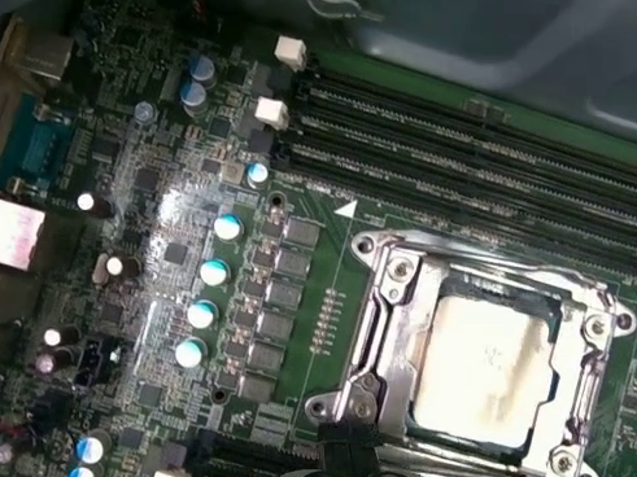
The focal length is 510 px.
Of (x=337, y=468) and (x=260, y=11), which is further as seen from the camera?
(x=260, y=11)

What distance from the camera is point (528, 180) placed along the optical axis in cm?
17.8

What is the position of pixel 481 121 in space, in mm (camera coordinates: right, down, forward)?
(56, -40, 176)

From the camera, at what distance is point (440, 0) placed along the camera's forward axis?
0.481 feet

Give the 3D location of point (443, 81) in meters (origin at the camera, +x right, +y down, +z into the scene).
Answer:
(0.043, -0.055, 0.180)

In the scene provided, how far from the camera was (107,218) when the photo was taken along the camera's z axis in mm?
169

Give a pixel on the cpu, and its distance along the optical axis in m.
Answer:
(483, 366), 0.166 m

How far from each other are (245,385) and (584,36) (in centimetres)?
14.1

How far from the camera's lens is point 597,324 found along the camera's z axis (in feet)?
0.568

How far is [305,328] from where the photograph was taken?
171 mm

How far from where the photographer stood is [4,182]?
0.158m

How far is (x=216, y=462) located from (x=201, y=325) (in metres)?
0.044

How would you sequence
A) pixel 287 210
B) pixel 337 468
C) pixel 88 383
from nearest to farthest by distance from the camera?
1. pixel 337 468
2. pixel 88 383
3. pixel 287 210

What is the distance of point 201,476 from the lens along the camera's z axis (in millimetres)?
158

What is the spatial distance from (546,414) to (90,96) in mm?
183

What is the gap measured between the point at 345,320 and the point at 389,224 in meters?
0.036

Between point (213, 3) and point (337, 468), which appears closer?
point (337, 468)

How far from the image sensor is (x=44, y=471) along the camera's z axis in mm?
161
